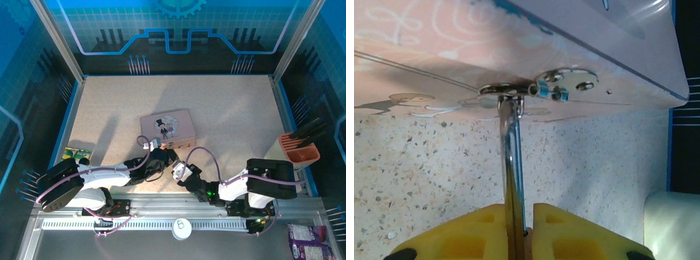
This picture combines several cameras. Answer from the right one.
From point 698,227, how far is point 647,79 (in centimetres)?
41.3

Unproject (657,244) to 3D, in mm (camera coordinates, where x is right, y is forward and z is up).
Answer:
(197, 448, -173)

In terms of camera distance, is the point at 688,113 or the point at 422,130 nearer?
the point at 422,130

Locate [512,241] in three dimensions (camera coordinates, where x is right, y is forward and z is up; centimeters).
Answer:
(-0.4, 7.3, -2.8)

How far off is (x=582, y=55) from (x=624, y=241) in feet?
0.144

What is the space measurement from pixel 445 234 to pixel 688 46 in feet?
2.561

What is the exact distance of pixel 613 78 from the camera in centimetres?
8.0

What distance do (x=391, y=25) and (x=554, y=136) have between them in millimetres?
222

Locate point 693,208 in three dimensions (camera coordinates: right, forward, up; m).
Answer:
(0.244, 0.434, -0.114)

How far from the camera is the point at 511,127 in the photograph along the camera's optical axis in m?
0.072

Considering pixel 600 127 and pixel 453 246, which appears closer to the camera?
pixel 453 246

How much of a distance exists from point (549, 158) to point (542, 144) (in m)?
0.016

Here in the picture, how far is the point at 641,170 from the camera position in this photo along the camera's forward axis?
460 millimetres

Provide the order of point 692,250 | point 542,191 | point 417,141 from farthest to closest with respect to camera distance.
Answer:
point 692,250 > point 542,191 > point 417,141

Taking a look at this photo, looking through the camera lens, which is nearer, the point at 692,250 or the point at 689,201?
the point at 692,250

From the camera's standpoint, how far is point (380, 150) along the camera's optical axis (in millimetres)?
136

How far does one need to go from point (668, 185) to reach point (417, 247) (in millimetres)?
656

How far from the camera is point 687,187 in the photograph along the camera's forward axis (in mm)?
632

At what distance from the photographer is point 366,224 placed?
132mm

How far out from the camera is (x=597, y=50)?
65 mm

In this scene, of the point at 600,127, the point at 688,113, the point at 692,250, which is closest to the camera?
the point at 600,127

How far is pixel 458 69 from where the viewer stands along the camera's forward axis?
0.204 ft

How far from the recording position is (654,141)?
0.520 meters
